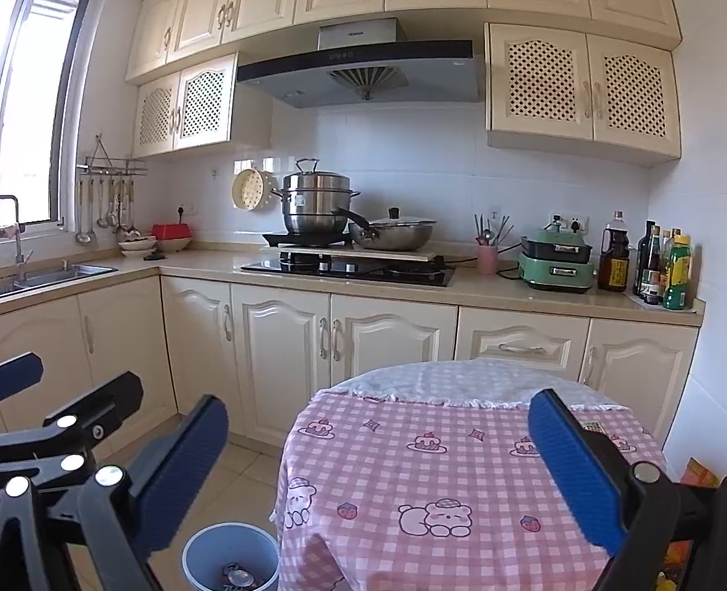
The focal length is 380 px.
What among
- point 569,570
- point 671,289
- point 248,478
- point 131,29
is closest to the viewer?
point 569,570

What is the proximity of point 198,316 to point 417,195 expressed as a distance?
107.5 centimetres

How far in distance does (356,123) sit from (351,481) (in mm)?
1623

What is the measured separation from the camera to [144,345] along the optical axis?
142.0 cm

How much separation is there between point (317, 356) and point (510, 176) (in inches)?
43.06

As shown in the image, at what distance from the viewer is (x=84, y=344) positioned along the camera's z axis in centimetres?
111.7

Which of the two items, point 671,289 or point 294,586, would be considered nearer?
point 294,586

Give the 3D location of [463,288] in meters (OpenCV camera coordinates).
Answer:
(0.317, -0.021, 1.173)

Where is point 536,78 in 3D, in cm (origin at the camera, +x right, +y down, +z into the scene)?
(61.6, -78.1, 109.9)

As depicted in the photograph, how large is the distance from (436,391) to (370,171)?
126.6 centimetres

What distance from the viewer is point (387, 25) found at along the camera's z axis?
45.57 inches

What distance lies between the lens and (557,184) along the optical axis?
1.435m

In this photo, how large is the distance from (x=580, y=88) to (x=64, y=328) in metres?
2.028

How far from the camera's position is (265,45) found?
4.553ft

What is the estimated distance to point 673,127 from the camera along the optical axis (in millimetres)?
946

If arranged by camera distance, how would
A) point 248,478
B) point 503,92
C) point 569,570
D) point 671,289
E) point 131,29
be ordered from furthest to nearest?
point 131,29 > point 248,478 > point 503,92 > point 671,289 > point 569,570

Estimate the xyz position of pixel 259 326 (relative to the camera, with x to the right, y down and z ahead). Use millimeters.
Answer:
(-381, 113, 1355)

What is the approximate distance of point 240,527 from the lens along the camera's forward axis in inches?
32.04

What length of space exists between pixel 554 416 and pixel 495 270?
1438 millimetres

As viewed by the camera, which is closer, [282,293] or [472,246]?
[282,293]

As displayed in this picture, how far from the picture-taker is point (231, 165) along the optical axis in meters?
1.930

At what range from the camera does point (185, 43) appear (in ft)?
4.615

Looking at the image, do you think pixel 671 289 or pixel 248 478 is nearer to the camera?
pixel 671 289
